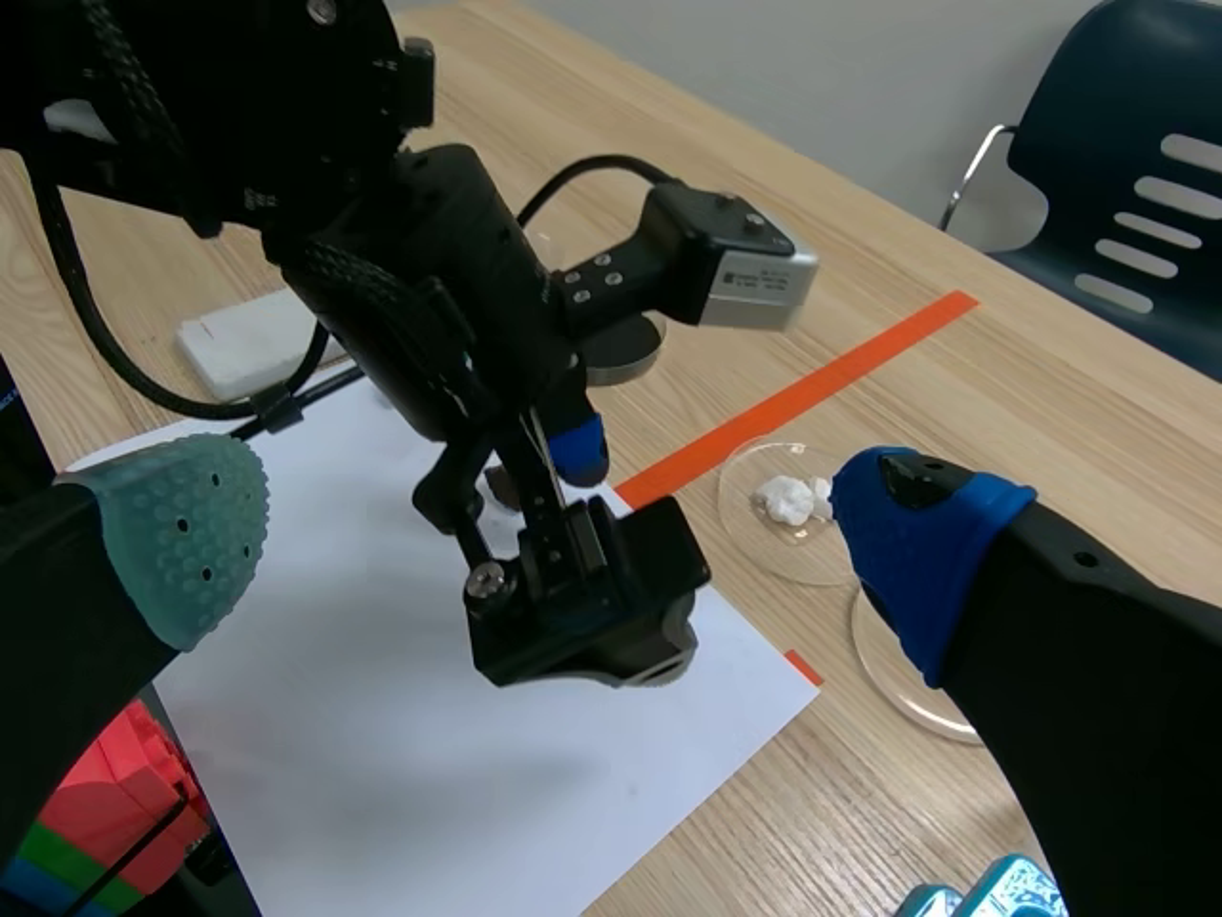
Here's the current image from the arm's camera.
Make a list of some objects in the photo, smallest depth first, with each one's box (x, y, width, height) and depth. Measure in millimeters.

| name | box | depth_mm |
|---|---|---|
| blue patterned object | [831, 447, 206, 241] | 98 |
| red plastic object | [40, 701, 168, 193] | 235 |
| white paper sheet | [157, 382, 660, 535] | 285 |
| clear petri dish | [852, 590, 128, 155] | 328 |
| clear petri dish | [718, 441, 137, 145] | 368 |
| white cotton ball | [754, 476, 61, 51] | 373 |
| white cotton ball | [810, 478, 22, 44] | 379 |
| orange tape strip | [617, 290, 361, 218] | 410 |
| dark blue plastic chair | [941, 0, 281, 380] | 946 |

